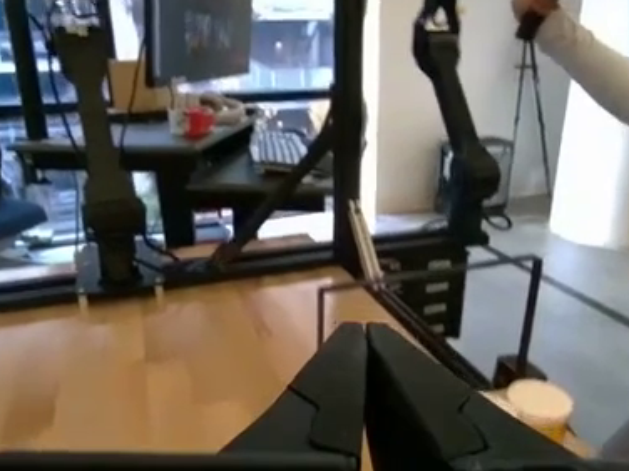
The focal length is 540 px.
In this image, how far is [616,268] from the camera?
3473 millimetres

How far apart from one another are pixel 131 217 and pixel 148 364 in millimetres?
238

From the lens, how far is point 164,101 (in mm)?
1483

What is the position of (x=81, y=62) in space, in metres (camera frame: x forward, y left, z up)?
(0.784, 0.336, 0.249)

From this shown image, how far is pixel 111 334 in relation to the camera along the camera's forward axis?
70.5cm

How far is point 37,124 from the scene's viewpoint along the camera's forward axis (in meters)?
1.262

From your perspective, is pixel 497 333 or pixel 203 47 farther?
pixel 497 333

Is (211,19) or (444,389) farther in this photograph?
(211,19)

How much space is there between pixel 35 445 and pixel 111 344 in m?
0.185

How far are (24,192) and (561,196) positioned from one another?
3.626m

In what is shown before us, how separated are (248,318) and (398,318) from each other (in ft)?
0.685

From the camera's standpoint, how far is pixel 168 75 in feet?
3.735

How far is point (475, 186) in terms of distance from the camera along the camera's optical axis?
985 mm

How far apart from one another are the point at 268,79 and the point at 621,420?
2.893 metres

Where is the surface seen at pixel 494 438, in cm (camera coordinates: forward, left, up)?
(6.0, -2.0, -2.3)

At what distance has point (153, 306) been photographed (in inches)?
30.90

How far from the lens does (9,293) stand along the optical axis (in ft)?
2.603

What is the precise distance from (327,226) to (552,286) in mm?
2536

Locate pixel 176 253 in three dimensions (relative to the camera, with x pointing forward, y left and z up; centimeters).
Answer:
(98.3, 25.1, -3.3)

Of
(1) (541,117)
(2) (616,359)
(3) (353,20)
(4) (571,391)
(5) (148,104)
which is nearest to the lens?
(3) (353,20)

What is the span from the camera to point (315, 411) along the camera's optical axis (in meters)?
0.067

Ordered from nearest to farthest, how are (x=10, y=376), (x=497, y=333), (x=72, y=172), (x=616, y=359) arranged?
(x=10, y=376) → (x=72, y=172) → (x=616, y=359) → (x=497, y=333)

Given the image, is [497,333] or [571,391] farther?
[497,333]
